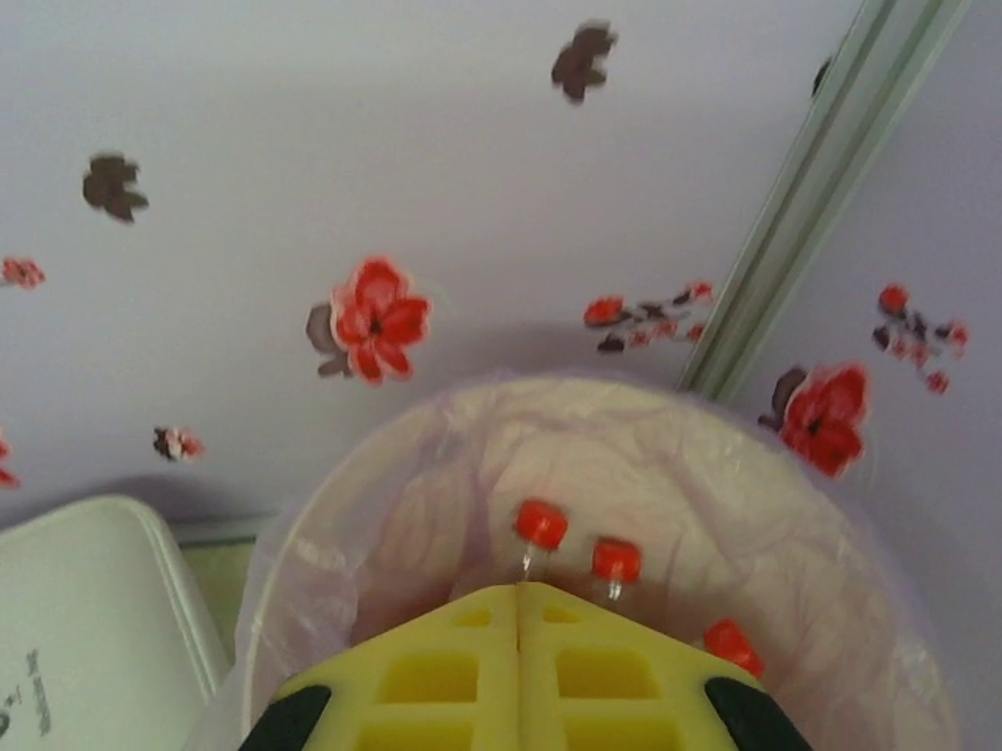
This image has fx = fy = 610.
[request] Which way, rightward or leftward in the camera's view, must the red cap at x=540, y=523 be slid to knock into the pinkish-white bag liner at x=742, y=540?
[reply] Rightward.
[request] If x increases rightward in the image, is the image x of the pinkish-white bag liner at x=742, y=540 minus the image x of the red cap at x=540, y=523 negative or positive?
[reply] Positive.
